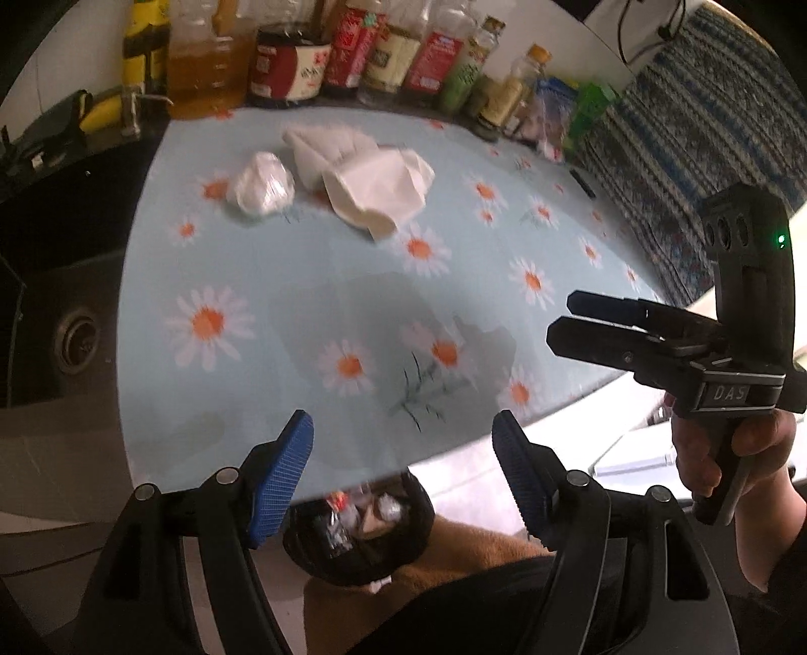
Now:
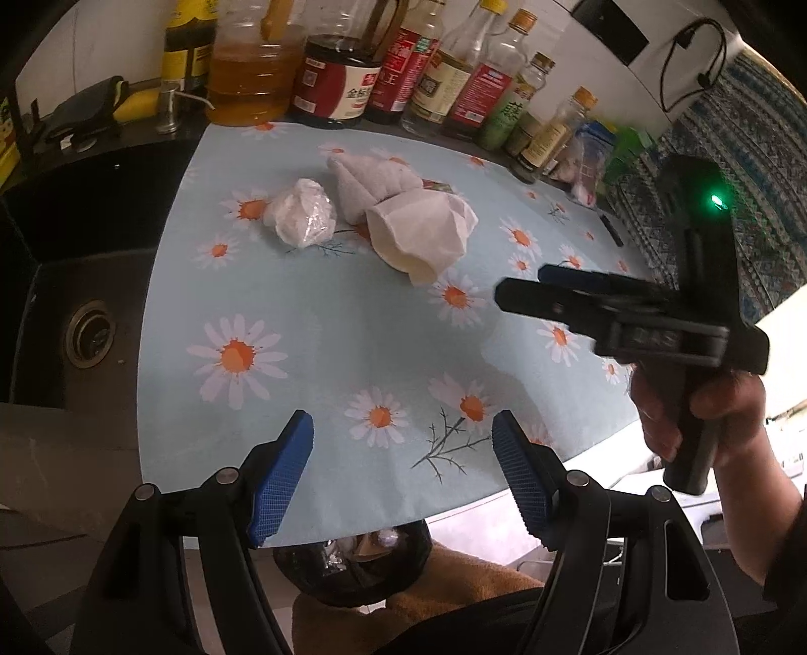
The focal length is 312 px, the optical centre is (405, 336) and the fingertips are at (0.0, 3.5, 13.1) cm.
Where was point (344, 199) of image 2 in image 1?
[301, 167]
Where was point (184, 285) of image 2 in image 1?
[156, 265]
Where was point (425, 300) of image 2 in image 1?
[388, 253]
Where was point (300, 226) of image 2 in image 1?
[259, 195]
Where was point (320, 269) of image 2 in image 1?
[283, 235]
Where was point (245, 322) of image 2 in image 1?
[214, 291]
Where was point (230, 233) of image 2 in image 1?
[196, 212]
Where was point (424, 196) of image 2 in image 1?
[378, 155]
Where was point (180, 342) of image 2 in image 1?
[155, 317]
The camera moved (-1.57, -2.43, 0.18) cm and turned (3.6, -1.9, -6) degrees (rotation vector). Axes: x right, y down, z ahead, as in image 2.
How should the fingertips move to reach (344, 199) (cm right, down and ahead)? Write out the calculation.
Same point in image 1: (301, 167)
Lens distortion: too large to triangulate
Depth by eye ≈ 23.8 cm
Right of the camera ≈ -5.0 cm
Down from the camera ≈ -11.4 cm
From the fingertips = (right, down, depth) - fingertips = (-5.0, -11.4, 23.8) - (0.0, 3.5, 13.1) = (-5.0, -14.9, 10.7) cm
If I closed now, would that point be between the fingertips? no
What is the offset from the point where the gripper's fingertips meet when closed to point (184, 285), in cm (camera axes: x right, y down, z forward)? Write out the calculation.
Same point in image 1: (156, 265)
Lens distortion: too large to triangulate
Depth by eye ≈ 18.5 cm
Right of the camera ≈ -16.1 cm
Down from the camera ≈ -3.7 cm
From the fingertips = (right, down, depth) - fingertips = (-16.1, -3.7, 18.5) - (0.0, 3.5, 13.1) = (-16.1, -7.2, 5.4) cm
If I closed now, would that point be between the fingertips? no
